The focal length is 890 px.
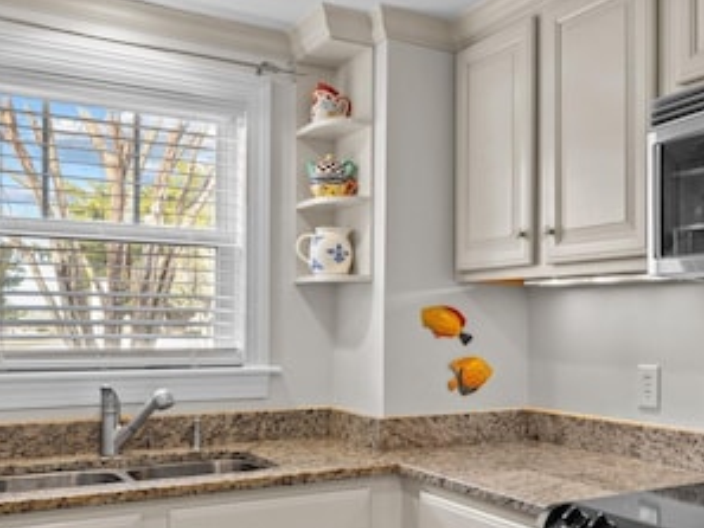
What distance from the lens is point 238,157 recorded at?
3.03m

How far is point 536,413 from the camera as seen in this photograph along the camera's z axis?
2858 millimetres

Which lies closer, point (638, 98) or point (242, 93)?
point (638, 98)

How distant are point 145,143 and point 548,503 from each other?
1749 millimetres

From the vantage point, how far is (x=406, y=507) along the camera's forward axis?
7.95 ft

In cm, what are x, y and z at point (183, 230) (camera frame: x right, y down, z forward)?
(-53, -10, 294)

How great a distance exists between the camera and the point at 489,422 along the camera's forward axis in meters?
2.84

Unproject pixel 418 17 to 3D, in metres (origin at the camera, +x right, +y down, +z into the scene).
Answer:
(0.21, -0.77, 2.81)

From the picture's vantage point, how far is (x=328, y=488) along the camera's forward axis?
235cm

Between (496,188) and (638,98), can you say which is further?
(496,188)

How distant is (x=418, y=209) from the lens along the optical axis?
2816mm

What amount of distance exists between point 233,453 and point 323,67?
4.41 ft

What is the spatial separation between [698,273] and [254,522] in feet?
4.08

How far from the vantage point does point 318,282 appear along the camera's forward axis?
120 inches

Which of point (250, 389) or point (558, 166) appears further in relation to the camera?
point (250, 389)

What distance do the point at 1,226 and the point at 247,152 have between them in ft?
2.59

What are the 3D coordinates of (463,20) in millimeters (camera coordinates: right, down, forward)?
(358, -770, 2827)

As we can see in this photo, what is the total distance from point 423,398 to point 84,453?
3.35 ft

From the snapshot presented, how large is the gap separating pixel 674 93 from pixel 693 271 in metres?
0.43

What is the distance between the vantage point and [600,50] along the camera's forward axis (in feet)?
7.41

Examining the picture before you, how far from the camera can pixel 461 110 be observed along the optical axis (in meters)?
2.84
